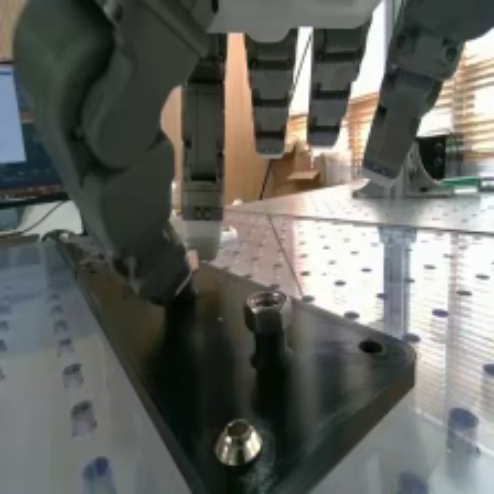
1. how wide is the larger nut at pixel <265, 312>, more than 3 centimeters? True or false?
False.
